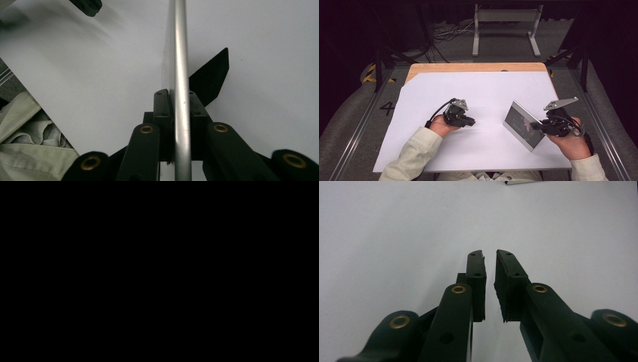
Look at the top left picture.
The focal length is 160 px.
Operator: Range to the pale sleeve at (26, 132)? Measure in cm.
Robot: Close to 29cm.
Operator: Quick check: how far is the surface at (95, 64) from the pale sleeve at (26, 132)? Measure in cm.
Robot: Best guess: 18cm.
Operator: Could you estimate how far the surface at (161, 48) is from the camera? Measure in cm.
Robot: Roughly 26cm.
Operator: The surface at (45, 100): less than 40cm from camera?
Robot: Yep.
